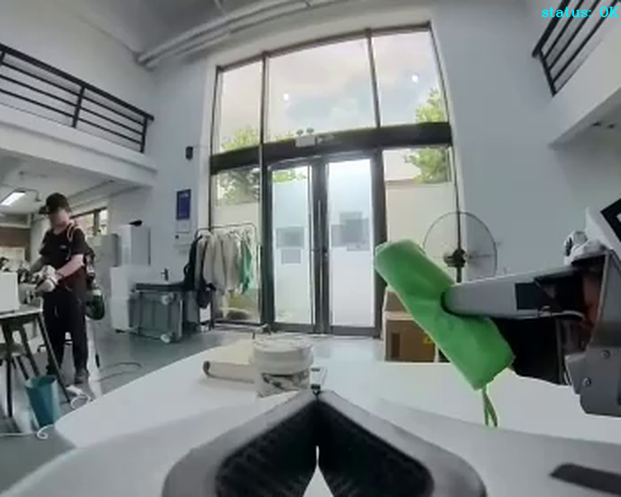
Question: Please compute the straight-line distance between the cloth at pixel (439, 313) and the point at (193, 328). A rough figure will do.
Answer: 399 centimetres

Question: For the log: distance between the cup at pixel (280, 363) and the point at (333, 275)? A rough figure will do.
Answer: 314 centimetres

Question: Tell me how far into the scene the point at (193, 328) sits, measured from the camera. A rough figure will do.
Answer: 360 centimetres

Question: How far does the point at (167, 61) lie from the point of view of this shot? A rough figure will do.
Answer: 406 centimetres

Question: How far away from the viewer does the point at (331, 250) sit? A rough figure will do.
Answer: 345 centimetres

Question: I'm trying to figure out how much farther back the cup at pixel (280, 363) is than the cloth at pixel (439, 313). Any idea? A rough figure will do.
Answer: 11 centimetres

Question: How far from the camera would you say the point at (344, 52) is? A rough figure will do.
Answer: 347 centimetres

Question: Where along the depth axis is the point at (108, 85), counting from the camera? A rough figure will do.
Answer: 324 centimetres

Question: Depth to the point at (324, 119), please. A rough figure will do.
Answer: 351 centimetres

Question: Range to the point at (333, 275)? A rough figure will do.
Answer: 343 centimetres

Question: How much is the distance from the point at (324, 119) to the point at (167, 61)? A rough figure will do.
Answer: 334 centimetres

